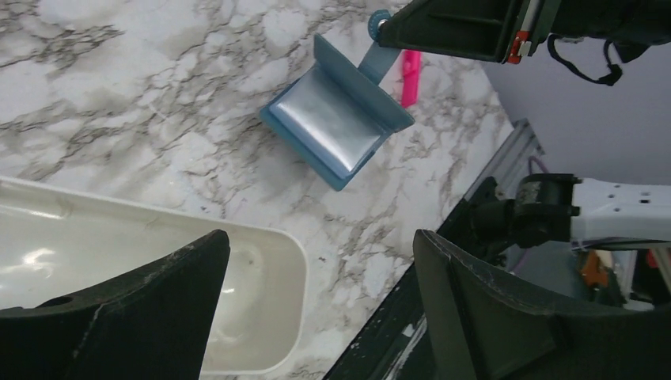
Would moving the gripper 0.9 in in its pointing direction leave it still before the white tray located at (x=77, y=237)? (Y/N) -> Y
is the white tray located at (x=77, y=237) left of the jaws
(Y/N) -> Y
